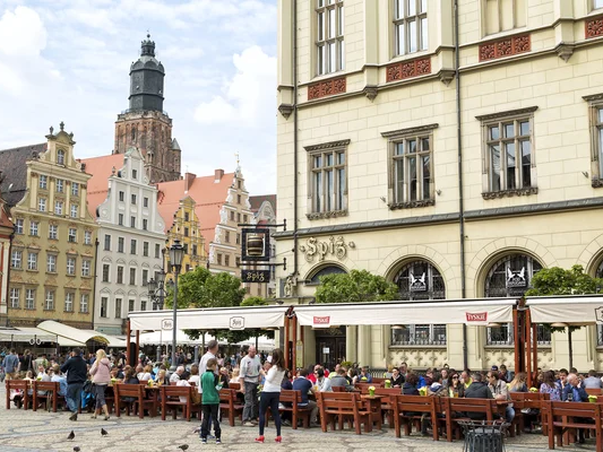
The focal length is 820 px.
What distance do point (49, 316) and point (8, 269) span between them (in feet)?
16.7

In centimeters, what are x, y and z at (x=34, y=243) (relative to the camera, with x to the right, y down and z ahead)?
(-1999, 131, 6113)

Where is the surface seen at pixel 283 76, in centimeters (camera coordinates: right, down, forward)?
(-71, -587, 3212)

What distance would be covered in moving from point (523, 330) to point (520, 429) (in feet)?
8.16

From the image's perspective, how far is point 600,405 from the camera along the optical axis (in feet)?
44.0

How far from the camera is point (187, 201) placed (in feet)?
256

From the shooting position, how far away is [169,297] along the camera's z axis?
143ft

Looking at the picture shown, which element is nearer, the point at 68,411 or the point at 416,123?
the point at 68,411

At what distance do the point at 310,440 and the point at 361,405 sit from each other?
1770mm

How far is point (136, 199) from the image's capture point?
233 feet

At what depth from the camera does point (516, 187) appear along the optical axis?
26.1 m

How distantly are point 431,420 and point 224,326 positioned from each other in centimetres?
736

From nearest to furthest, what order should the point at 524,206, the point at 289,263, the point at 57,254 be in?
the point at 524,206
the point at 289,263
the point at 57,254

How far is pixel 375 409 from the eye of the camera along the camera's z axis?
16604 millimetres

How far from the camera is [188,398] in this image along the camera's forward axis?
18.2 meters

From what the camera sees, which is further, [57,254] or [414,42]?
[57,254]

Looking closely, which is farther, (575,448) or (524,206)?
(524,206)

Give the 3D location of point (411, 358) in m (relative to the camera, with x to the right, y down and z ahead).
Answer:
(3.68, 4.46, 27.58)

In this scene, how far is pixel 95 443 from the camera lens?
45.6ft

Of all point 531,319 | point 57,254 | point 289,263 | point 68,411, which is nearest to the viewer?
point 531,319

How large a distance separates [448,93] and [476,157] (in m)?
2.53

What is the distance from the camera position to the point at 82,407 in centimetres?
2010

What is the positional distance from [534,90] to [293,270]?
36.0 feet
